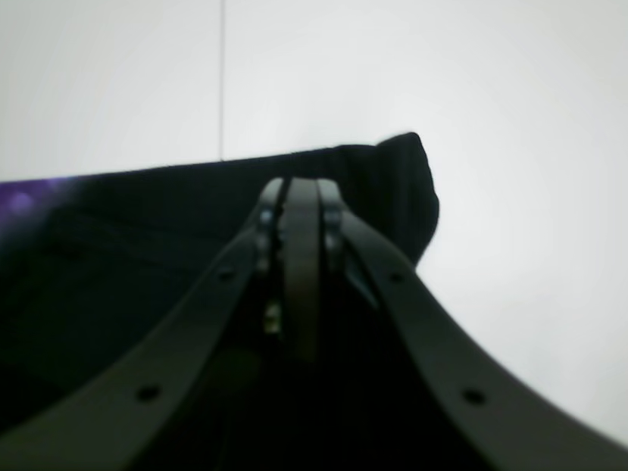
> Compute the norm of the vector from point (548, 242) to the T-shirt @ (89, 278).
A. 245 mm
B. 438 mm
A
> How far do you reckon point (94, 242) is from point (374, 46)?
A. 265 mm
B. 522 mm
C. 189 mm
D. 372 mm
C
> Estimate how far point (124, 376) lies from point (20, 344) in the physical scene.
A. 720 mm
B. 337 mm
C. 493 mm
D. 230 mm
D
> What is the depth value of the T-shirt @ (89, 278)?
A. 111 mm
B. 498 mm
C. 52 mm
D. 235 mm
D
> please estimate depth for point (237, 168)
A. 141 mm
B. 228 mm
B
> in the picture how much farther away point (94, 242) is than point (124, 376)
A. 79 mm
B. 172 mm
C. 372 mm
B
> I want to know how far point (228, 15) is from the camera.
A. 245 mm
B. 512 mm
A
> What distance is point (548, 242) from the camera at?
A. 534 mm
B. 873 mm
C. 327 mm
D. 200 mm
D
